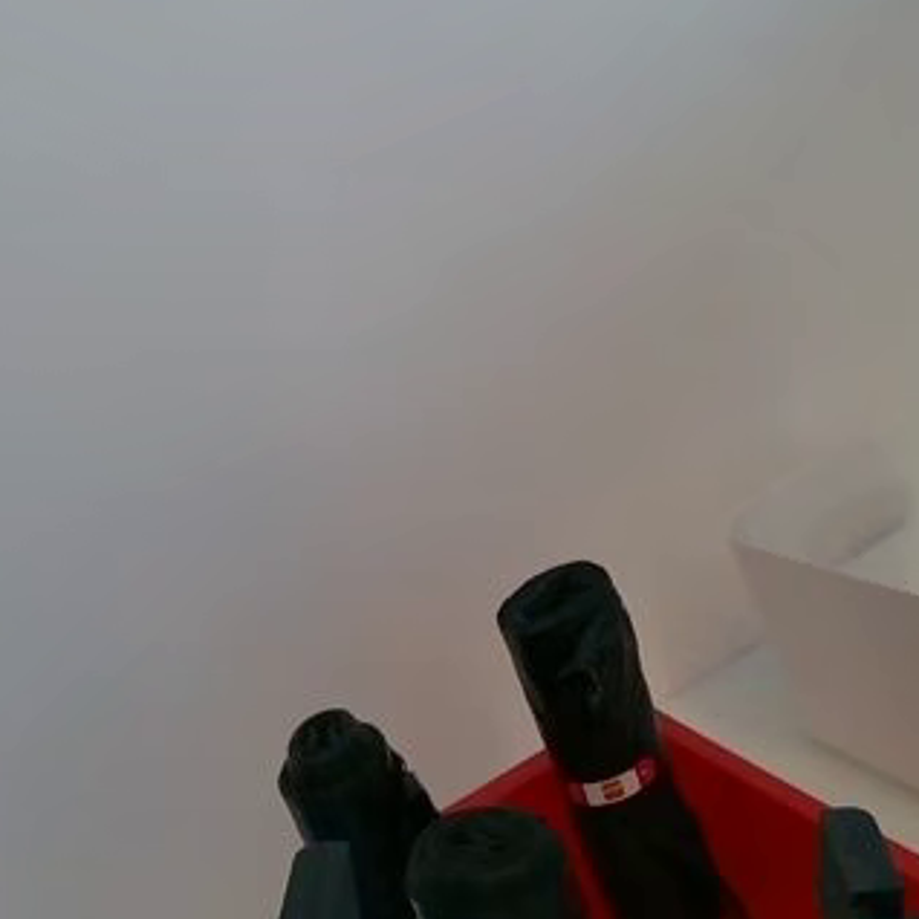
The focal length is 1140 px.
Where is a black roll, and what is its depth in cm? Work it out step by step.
Position in the image: (564, 622)
Edge pixels: (563, 779), (661, 742)
Size in pixels = sqrt((661 - 563)**2 + (779 - 742)**2) = 105 px
True size ~ 3.8 cm
Depth = focal length * true size / size in pixels = 1140 * 3.8 / 105 = 41.3 cm
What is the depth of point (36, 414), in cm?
45.6
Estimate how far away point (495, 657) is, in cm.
57.9
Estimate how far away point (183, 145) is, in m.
0.465
